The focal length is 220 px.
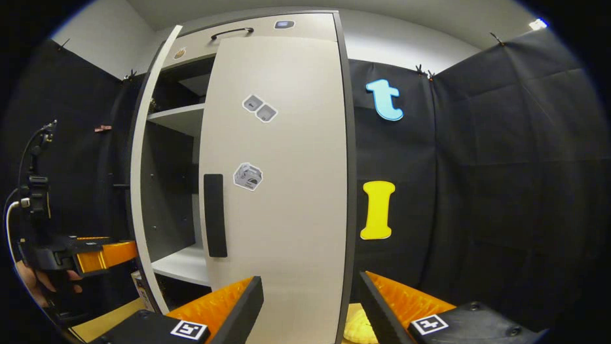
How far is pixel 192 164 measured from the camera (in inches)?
28.38

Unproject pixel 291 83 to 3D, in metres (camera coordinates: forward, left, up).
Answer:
(0.368, 0.027, 0.192)

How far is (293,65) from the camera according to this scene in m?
0.37

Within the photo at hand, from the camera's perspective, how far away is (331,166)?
368mm

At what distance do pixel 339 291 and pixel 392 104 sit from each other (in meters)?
1.14

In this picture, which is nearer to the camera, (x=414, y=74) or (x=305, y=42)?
(x=305, y=42)

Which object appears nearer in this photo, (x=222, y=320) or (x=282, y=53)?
(x=222, y=320)

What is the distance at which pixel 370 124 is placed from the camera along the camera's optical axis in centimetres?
108.4

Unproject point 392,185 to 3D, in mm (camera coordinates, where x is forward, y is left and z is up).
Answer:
(1062, -470, -76)

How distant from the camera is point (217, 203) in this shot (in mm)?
300

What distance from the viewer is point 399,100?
1.12 metres

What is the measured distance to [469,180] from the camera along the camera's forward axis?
0.81 meters

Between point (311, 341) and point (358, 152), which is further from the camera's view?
point (358, 152)

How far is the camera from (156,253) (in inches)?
17.55

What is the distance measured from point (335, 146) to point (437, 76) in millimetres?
1272

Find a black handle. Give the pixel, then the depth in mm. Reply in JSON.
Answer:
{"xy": [214, 214], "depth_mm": 297}

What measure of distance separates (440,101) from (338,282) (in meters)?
1.30

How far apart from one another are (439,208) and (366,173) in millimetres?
508
